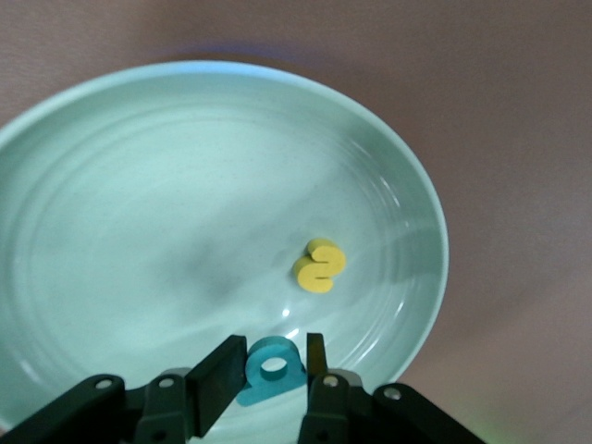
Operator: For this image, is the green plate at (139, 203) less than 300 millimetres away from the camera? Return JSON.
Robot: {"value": true}
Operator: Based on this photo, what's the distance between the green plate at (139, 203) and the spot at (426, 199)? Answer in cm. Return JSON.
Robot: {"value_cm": 11.7}
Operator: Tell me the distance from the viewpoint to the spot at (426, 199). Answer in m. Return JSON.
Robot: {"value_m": 0.150}
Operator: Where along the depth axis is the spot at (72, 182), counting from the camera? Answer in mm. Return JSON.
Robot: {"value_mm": 129}
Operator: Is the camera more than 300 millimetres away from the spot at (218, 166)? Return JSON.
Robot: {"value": false}
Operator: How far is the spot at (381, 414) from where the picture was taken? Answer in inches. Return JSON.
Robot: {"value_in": 4.1}
